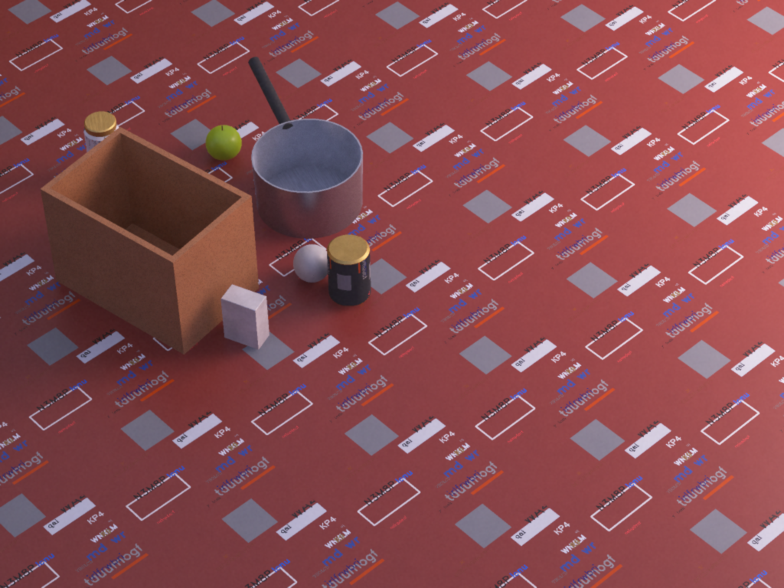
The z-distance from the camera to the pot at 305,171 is 4.06 m.
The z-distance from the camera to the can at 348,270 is 3.75 m.
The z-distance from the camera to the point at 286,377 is 3.71 m.
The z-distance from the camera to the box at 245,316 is 3.71 m.
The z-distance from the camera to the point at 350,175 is 4.04 m.
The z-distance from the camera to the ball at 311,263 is 3.82 m.
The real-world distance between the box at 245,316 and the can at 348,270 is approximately 0.20 m.
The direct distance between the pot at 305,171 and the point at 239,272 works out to 0.36 m.
